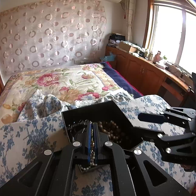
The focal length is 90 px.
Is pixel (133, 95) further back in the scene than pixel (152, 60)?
No

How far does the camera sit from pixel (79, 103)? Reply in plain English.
Its depth is about 63.9 centimeters.

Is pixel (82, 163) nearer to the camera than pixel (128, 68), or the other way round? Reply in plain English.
It's pixel (82, 163).

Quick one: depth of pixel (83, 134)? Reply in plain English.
Maybe 9.9 centimeters.

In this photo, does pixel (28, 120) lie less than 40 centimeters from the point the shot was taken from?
Yes

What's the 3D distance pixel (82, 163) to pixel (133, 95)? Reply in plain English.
Somewhere around 89.5 centimeters.

